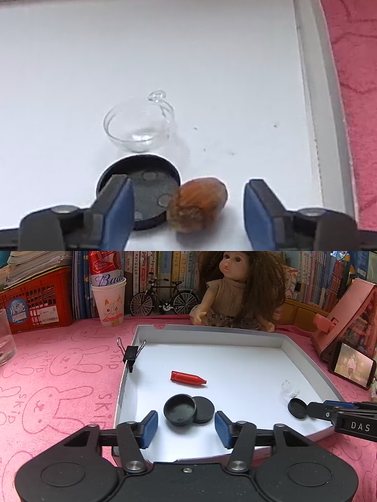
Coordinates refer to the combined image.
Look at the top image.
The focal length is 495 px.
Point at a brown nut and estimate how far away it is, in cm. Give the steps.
Pixel: (198, 203)
Endpoints: (182, 234), (210, 177)
Apparent span = √((210 − 182)² + (234 − 177)²) = 64 px
Physical span ≈ 2.3 cm
Depth = focal length × physical span ÷ apparent span = 495 × 2.3 ÷ 64 = 17.8 cm
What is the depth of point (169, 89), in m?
0.242
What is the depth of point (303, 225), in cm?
9.7
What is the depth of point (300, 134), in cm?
21.0
